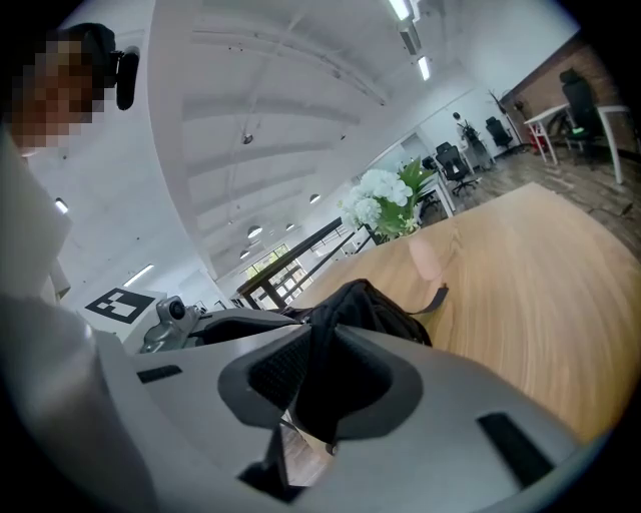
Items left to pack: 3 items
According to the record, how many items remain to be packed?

3 items.

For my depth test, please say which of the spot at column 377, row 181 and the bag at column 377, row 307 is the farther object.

The spot at column 377, row 181.

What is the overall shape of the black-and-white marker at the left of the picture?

The marker is four-sided and appears roughly as a slanted square.

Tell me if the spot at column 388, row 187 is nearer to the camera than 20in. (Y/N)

Y.

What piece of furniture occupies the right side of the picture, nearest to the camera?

It is a table with a light wood-grain top.

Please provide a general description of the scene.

The photo shows a bright indoor space resembling an office, with white walls and ceiling, viewed at a tilt through a wide-angle lens. A gripper fills the foreground, with a wooden surface, white flowers and a black fabric item beyond it. Office chairs and desks stand in the background, and a person with a pixelated face is partly visible at the upper left.

